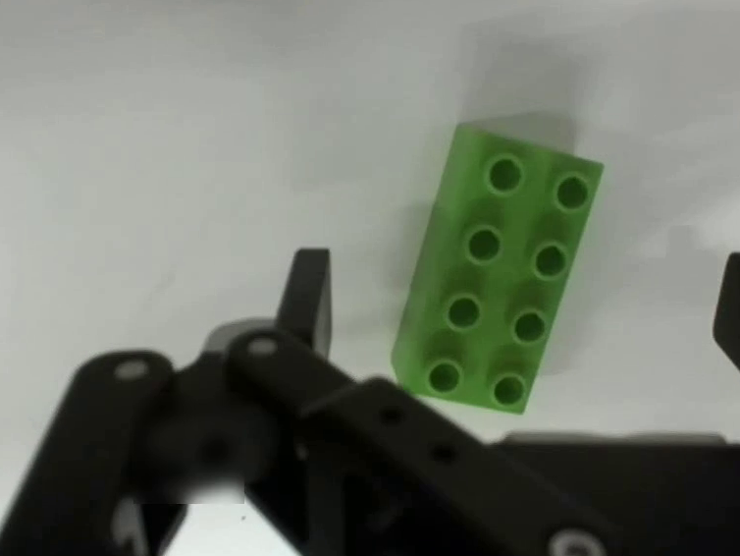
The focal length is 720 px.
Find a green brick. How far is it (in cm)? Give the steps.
Pixel: (493, 277)
Edges: (455, 401), (531, 141)
Span in the image = √((531 − 455)² + (401 − 141)²) = 271 px
Physical span ≈ 6.8 cm
Depth = focal length × physical span ÷ span in the image = 720 × 6.8 ÷ 271 = 18.1 cm
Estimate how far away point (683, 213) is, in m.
0.203
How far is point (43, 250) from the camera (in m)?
0.181
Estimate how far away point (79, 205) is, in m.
0.179
